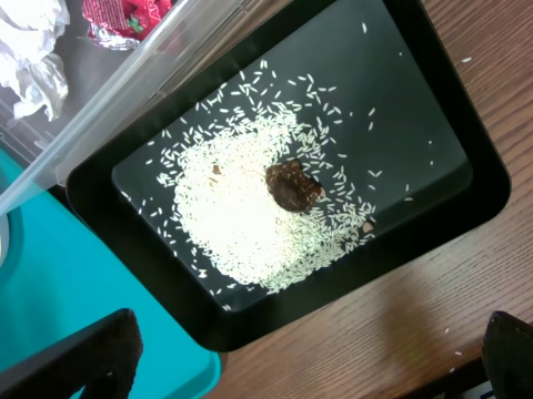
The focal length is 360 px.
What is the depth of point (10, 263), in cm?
32.7
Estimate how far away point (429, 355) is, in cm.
34.1
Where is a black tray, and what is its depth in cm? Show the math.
Location: (460, 187)
Endpoints: (222, 57), (344, 293)
Size in the image = √((344 - 222)² + (293 - 57)²) = 266 px
True size ≈ 19.7 cm
Distance from the camera = focal length × true size / size in the image = 360 × 19.7 / 266 = 26.7 cm
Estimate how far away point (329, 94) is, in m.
0.259
